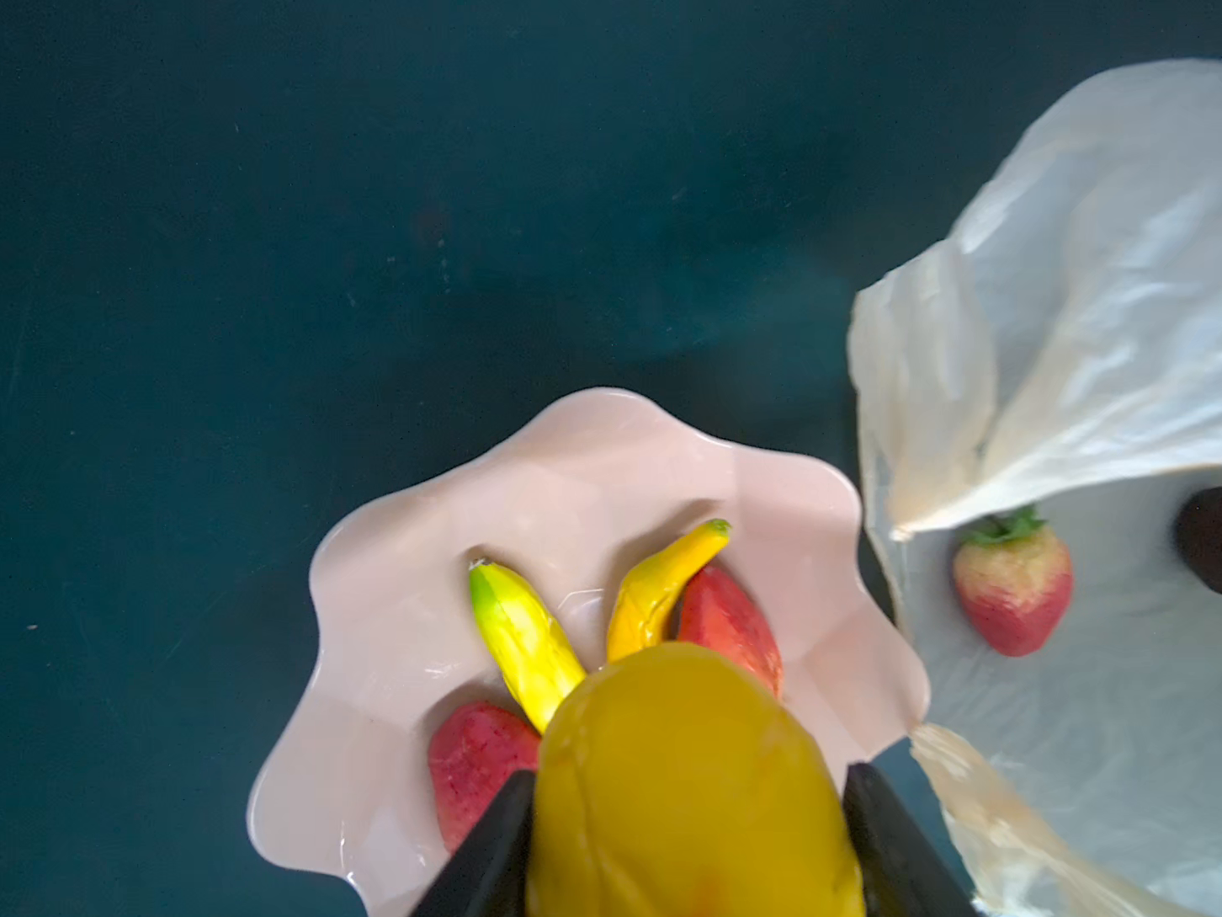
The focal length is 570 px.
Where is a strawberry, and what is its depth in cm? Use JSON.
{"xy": [1015, 572], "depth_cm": 27.5}
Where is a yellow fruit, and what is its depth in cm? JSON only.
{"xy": [695, 873], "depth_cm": 7.5}
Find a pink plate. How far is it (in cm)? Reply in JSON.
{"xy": [605, 477], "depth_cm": 23.0}
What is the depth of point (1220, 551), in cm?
31.4
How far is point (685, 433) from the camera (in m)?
0.21
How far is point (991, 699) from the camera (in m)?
0.32
